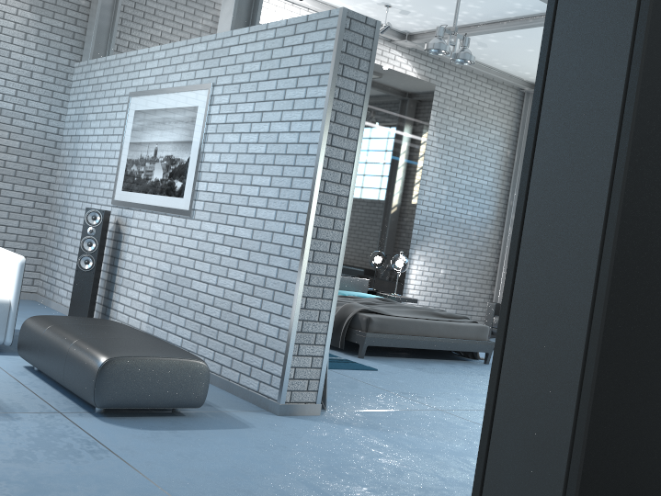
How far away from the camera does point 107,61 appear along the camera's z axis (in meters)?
7.76

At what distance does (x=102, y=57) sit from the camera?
310 inches

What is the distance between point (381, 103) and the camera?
10.8 metres

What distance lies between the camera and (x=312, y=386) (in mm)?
5060

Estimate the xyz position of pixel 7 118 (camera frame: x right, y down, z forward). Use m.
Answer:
(-3.21, -1.30, 8.10)

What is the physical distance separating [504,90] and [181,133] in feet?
24.4

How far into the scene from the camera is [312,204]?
4.91 metres

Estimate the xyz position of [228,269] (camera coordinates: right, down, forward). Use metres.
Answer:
(-0.70, 0.15, 5.58)

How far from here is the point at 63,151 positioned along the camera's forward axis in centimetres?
837

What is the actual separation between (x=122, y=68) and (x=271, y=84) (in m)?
2.58

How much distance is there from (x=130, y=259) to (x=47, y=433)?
10.3ft

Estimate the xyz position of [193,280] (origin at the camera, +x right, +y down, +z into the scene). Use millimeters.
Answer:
(-995, 236, 5936)

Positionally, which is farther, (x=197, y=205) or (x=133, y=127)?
(x=133, y=127)

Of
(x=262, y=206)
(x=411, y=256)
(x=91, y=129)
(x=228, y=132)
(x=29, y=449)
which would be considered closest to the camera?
(x=29, y=449)

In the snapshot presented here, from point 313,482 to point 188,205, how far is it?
9.65ft

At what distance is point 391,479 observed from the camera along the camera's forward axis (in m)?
3.95

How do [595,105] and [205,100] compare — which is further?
[205,100]

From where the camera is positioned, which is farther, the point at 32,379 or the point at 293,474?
the point at 32,379

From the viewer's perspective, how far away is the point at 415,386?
6.83 m

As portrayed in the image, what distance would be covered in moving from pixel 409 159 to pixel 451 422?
6.18m

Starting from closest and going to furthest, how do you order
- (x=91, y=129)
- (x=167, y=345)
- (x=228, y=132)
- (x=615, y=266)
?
(x=615, y=266), (x=167, y=345), (x=228, y=132), (x=91, y=129)

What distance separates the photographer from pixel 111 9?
8.40 meters

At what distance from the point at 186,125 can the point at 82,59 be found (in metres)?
2.73
